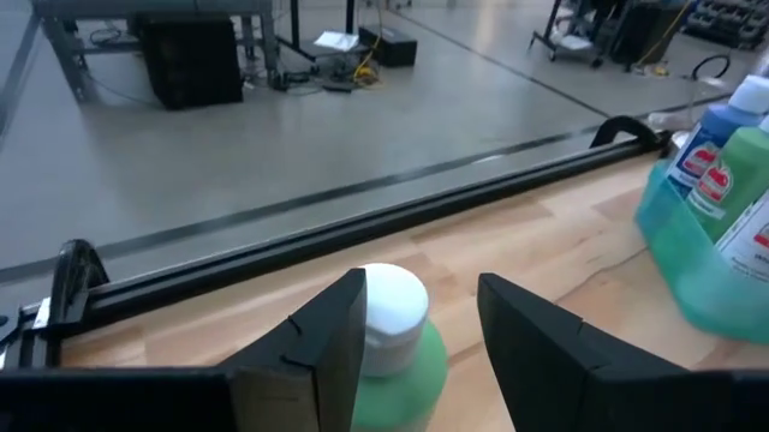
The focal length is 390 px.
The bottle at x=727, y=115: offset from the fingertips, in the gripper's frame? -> 0.280m right, 0.027m up, 0.245m forward
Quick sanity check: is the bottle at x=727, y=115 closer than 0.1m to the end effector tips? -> no
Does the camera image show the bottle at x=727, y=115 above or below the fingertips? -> above
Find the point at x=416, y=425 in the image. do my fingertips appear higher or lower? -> higher
